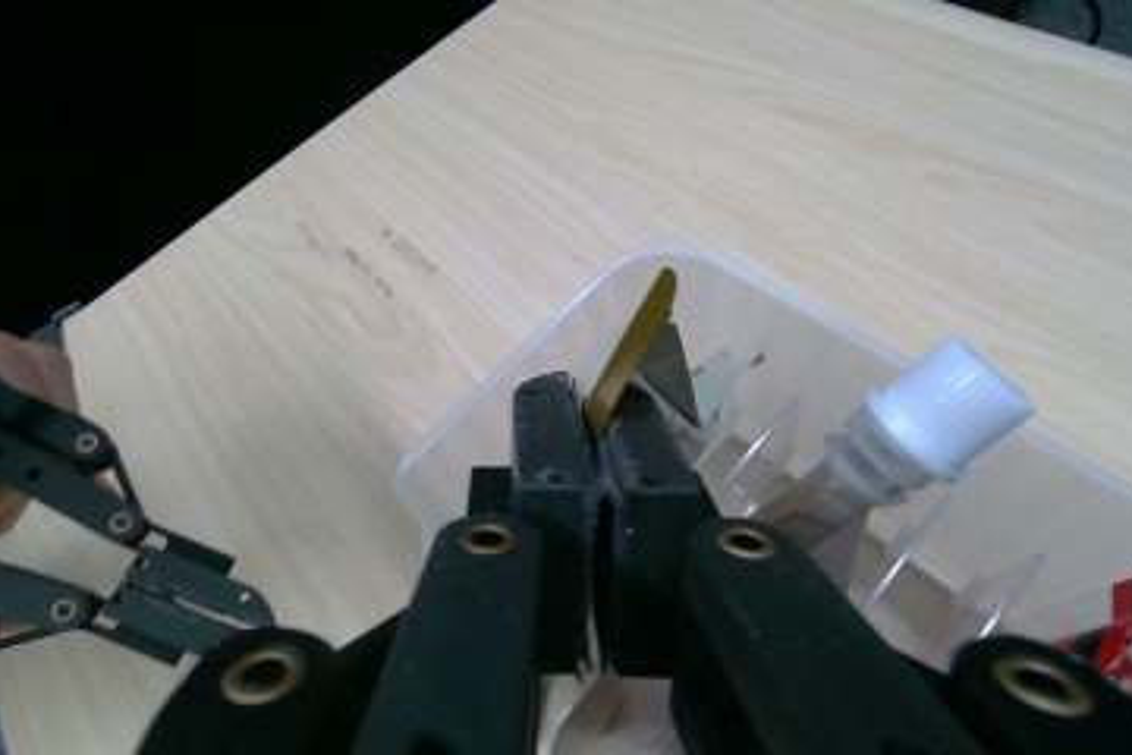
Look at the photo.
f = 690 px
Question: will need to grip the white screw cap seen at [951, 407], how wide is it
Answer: 1.8 cm

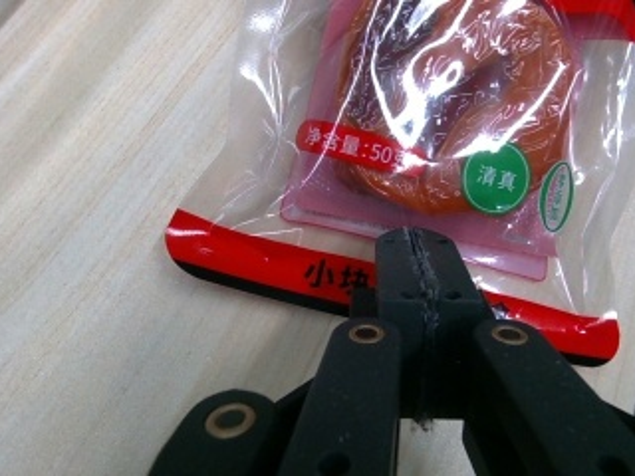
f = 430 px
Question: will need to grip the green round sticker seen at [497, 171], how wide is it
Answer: 1.6 cm

